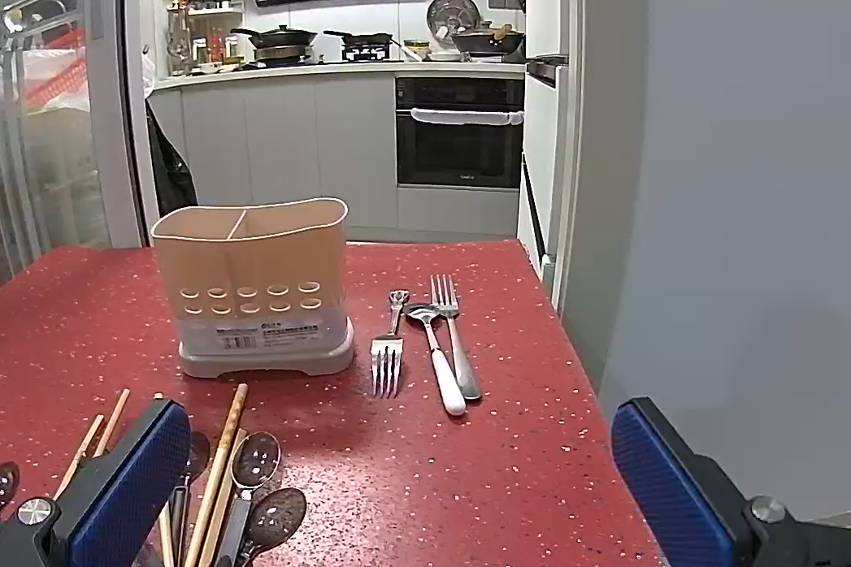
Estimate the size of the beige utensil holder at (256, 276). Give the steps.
Actual size ≈ 13.8 cm
Edge pixels: (248, 206), (256, 368)
Apparent size = sqrt((256 - 248)^2 + (368 - 206)^2) = 162 px
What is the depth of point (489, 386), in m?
0.389
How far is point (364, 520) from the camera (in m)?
0.270
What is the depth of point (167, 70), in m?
2.251
